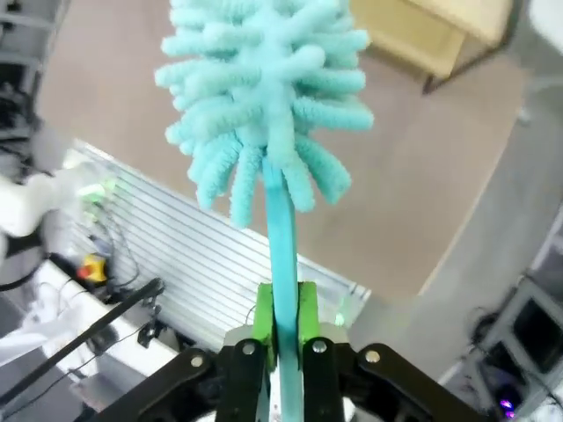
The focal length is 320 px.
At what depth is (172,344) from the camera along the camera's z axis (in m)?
0.952

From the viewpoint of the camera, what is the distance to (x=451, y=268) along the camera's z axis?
140.0 centimetres

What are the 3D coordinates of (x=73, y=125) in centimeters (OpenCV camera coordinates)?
(-57.9, -25.4, 72.7)

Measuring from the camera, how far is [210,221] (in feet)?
2.829

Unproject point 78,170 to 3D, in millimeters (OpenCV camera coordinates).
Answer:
(-635, -146, 848)

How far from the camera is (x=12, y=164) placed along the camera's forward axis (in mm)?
1863

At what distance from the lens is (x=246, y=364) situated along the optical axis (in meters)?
0.093

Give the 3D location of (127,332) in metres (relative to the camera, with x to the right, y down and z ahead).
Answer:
(-0.506, 0.381, 0.914)

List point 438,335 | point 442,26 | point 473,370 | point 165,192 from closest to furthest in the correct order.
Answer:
point 442,26, point 165,192, point 473,370, point 438,335

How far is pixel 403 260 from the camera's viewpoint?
630mm

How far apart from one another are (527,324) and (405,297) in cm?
109.9

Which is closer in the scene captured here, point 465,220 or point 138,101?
point 465,220

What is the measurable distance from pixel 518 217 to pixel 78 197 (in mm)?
1836

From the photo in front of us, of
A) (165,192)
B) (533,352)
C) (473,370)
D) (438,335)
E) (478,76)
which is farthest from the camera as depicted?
(438,335)

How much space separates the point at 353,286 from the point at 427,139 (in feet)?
1.396

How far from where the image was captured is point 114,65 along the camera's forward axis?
659 millimetres

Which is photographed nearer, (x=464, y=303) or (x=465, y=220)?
(x=465, y=220)

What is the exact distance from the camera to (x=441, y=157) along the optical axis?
564 millimetres

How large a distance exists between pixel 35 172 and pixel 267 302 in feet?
8.922

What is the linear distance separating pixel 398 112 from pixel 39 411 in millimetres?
3922

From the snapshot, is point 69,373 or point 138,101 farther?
point 69,373

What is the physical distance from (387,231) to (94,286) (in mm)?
976

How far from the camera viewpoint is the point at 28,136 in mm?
1878
